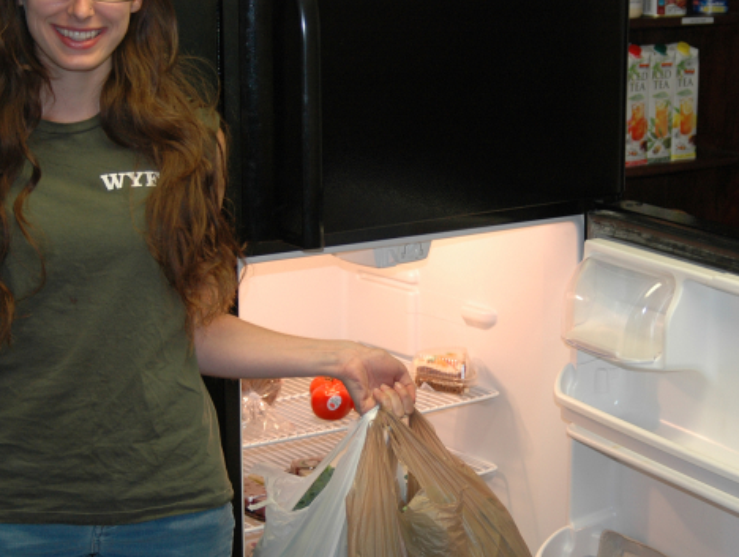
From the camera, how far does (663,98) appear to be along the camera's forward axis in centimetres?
254

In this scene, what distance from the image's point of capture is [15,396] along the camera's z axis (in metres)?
1.15

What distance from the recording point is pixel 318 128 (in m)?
1.26

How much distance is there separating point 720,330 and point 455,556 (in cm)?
52

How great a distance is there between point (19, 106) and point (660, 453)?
961mm

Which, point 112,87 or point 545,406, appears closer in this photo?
point 112,87

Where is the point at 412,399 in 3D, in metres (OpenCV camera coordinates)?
(0.06, 0.18, 1.45)

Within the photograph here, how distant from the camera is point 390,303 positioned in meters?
2.23

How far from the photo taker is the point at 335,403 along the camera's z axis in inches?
75.3

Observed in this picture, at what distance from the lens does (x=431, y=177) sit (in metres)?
1.44

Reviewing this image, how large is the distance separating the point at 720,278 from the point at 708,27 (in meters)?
1.52

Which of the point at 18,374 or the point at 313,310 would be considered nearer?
the point at 18,374

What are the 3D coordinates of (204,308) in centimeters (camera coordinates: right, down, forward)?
(-20, 4, 126)

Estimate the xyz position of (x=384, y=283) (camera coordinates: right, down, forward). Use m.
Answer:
(0.03, 0.01, 2.23)

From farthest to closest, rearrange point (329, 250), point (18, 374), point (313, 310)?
1. point (313, 310)
2. point (329, 250)
3. point (18, 374)

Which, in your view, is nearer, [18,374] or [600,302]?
[18,374]

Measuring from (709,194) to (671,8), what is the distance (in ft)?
1.83

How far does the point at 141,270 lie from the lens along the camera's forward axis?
1174mm

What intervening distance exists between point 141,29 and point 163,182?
0.20 m

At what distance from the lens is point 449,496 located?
138 cm

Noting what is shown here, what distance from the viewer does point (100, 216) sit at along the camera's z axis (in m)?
1.15

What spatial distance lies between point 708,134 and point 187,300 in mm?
1971

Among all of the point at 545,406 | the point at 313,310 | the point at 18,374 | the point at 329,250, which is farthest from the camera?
the point at 313,310
